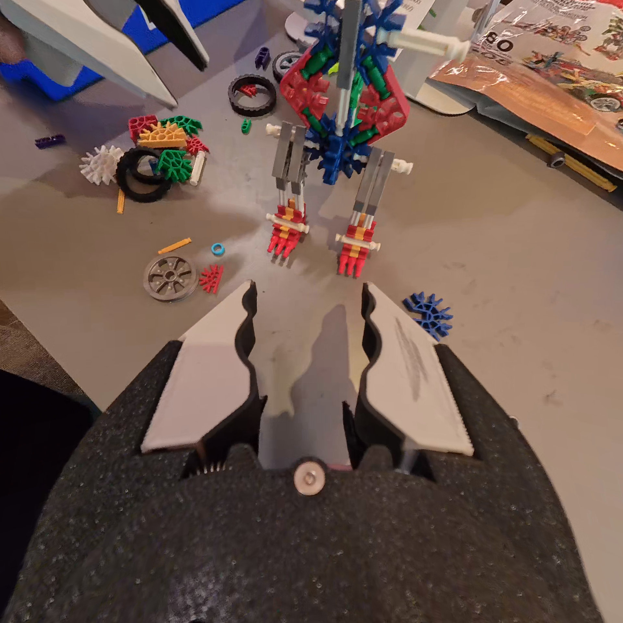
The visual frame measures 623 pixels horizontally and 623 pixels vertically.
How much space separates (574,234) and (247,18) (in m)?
0.40

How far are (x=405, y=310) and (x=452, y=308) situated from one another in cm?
3.5

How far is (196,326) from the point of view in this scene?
0.325 feet

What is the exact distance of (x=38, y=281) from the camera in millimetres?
193

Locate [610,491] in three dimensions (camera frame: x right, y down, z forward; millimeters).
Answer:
(182, 109, 159)

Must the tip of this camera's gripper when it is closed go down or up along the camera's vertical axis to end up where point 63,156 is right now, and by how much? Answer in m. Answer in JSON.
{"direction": "up", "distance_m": 0.121}

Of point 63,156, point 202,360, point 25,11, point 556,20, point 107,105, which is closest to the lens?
point 202,360

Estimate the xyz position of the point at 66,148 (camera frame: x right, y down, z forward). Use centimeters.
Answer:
(-21.7, -14.5, 23.2)

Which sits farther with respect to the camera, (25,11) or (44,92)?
(44,92)

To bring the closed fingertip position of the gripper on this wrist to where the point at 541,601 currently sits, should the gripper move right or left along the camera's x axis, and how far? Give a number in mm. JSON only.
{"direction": "right", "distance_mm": 33}

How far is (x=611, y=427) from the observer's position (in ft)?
0.56

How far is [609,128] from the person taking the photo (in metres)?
0.22

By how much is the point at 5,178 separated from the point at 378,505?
35.3 centimetres

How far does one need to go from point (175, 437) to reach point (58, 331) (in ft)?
0.62

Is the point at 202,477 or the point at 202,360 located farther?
the point at 202,360

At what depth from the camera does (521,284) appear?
0.20 m

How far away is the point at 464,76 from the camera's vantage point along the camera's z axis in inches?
9.84

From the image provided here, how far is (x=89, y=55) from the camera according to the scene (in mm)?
119

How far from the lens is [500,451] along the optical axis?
6.0 cm

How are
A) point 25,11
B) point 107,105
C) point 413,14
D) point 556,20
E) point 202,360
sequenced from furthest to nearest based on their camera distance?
point 556,20, point 107,105, point 413,14, point 25,11, point 202,360

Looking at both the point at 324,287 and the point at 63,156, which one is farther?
the point at 63,156

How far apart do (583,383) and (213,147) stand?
344 mm

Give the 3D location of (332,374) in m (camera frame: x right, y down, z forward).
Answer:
(0.014, 0.043, 0.178)

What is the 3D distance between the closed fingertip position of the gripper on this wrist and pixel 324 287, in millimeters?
46

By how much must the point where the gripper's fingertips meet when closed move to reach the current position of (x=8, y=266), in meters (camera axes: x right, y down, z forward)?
(-0.228, -0.019, 0.044)

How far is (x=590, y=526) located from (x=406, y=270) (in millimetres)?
189

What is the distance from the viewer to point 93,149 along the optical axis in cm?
23.3
